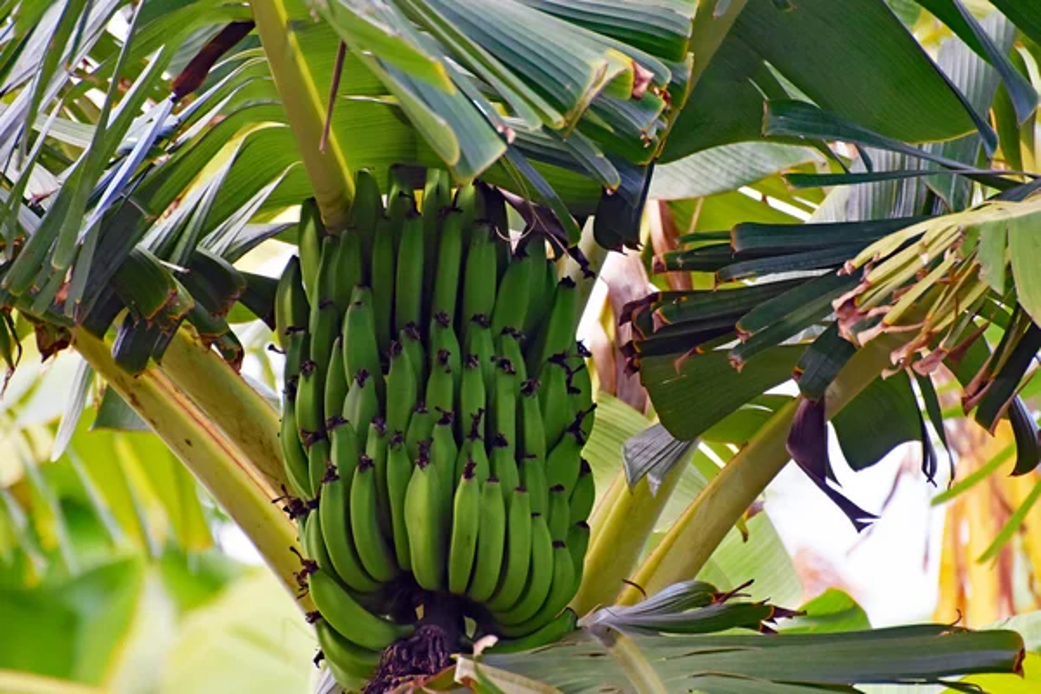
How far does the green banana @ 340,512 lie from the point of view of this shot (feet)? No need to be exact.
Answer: 7 feet
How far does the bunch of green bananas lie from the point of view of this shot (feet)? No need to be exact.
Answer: 7 feet
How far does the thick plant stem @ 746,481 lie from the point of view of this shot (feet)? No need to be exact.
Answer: 8 feet
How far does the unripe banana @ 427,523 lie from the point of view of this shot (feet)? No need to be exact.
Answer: 7 feet
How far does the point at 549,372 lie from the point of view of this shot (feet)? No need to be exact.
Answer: 7 feet
